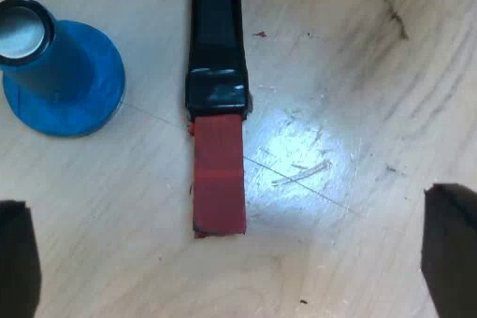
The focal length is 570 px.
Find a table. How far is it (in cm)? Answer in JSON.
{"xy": [379, 56], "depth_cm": 25.6}
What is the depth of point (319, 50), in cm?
25.7
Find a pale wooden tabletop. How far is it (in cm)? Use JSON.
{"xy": [379, 103], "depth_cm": 25.3}
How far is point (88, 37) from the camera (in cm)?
24.1
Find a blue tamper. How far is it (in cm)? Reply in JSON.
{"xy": [50, 70], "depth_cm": 19.9}
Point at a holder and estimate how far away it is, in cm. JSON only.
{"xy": [215, 29], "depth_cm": 23.3}
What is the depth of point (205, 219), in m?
0.217
